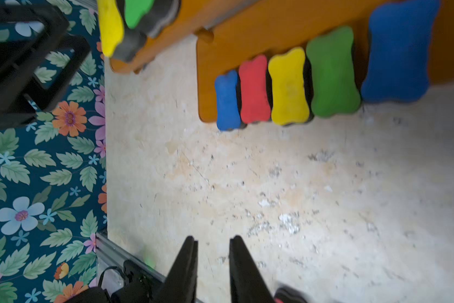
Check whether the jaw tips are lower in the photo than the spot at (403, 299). No.
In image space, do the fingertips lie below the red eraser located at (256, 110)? Yes.
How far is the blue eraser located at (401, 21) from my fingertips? Looks like 7.9 in.
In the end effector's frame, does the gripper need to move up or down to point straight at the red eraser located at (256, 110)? It's up.
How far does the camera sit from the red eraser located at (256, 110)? Its depth is about 8.2 in.
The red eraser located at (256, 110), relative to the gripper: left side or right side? Going by the photo, right.
